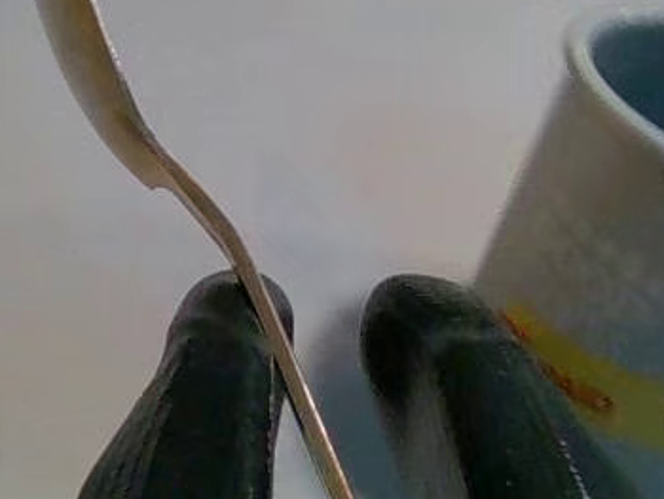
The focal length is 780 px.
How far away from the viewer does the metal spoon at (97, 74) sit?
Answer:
~10.2 cm
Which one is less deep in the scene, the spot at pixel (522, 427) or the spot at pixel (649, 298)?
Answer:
the spot at pixel (522, 427)
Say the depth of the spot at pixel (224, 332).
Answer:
~8.3 cm
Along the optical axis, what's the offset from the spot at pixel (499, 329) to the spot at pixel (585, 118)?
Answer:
~6.2 cm
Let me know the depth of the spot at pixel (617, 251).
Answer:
~14.3 cm
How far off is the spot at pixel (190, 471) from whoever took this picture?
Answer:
~6.3 cm
